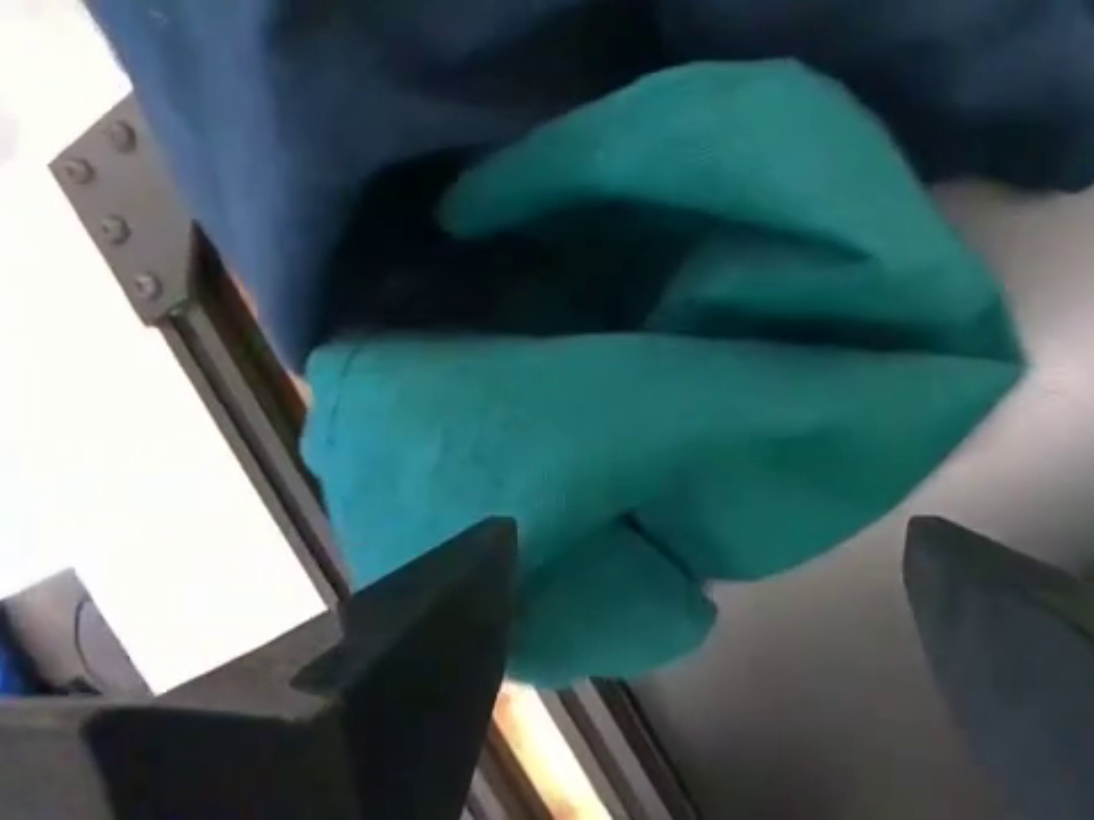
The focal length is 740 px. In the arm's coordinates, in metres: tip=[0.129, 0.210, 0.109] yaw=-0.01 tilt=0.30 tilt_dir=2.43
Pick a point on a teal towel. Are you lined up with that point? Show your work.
Teal towel: pixel (664, 433)
Spot straight below the gripper: (751, 467)
Gap right in the image ≈ -0.015 m
Gap up in the image ≈ 0.010 m
Image right, in the arm's axes = (cos(yaw), sin(yaw)) = (cos(-0.01), sin(-0.01)) = (1.000, -0.010)
Image up, in the arm's axes = (-sin(yaw), cos(yaw)) = (0.010, 1.000)
Move = gap right * image right + gap up * image up = -0.015 * (1.000, -0.010) + 0.010 * (0.010, 1.000) = (-0.015, 0.010) m
Target = tip + move = (0.129, 0.210) + (-0.015, 0.010) = (0.114, 0.220) m
Length of the move = sqrt((-0.015)^2 + 0.010^2) = 0.018 m
Lined up (within 0.02 m)? 0.018 < 0.02, so yes
